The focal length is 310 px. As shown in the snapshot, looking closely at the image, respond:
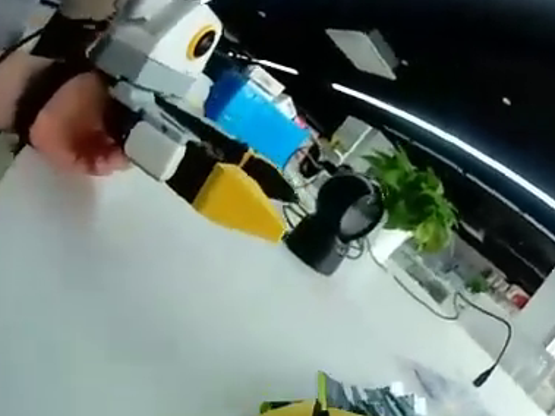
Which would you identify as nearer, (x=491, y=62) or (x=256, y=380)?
(x=256, y=380)

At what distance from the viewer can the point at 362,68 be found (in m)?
4.227

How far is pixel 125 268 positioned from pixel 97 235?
0.031m

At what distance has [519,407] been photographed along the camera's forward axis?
41.3 cm

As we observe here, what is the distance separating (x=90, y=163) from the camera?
0.177 meters

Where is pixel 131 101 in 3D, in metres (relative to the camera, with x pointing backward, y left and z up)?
(-0.150, 0.082, 0.060)

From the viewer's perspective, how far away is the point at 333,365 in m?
0.212

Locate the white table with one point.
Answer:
(100, 320)

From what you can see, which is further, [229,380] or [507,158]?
[507,158]

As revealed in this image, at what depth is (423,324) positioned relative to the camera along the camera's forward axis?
0.532 m

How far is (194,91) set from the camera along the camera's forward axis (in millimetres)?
557

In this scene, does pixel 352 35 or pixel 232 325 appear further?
pixel 352 35

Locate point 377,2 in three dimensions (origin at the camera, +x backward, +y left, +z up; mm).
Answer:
(-2756, -933, 2324)

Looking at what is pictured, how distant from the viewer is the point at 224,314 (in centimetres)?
19.2

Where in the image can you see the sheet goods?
[380,410]

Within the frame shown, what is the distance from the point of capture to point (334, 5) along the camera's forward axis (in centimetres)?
338.6

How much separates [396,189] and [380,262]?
0.775 ft

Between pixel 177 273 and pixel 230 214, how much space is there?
7.4cm

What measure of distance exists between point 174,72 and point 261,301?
7.16 inches
